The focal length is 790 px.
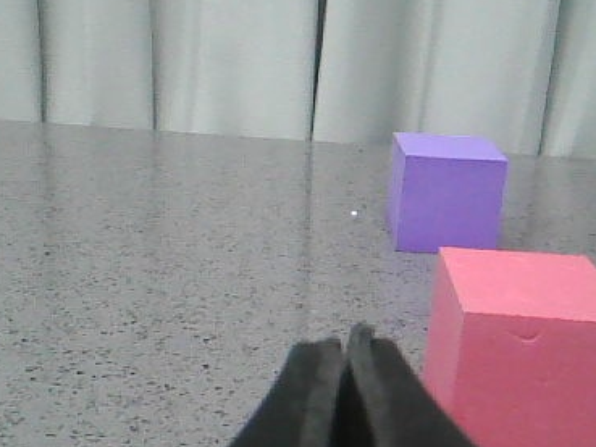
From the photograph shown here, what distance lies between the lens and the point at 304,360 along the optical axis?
0.11 meters

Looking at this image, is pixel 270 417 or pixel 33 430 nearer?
pixel 270 417

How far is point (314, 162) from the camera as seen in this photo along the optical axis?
0.66m

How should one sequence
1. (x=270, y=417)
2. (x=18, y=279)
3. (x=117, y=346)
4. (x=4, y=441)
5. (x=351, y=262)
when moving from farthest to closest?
1. (x=351, y=262)
2. (x=18, y=279)
3. (x=117, y=346)
4. (x=4, y=441)
5. (x=270, y=417)

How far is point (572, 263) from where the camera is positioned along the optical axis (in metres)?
0.30

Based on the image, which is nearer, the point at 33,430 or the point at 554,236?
the point at 33,430

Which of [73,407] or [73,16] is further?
[73,16]

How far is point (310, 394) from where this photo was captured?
0.10 m

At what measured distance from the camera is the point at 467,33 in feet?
2.26

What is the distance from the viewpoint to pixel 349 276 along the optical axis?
0.43m

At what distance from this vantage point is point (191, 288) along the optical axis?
0.41m

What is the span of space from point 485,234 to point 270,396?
384 mm

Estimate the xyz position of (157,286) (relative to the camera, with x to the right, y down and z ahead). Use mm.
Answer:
(-71, 32, 410)

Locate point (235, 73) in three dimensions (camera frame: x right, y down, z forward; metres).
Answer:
(-0.056, -0.135, 0.712)

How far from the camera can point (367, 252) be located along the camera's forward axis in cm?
46.8

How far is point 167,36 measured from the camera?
706 millimetres

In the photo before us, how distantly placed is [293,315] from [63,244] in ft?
0.49

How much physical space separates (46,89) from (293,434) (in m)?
0.69

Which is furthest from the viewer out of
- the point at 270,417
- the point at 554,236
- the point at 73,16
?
the point at 73,16

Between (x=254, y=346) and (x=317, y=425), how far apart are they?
0.26 m

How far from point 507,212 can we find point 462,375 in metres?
0.32

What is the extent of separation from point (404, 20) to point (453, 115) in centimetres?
9.6

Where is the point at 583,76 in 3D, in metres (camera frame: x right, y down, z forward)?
(0.258, -0.133, 0.702)
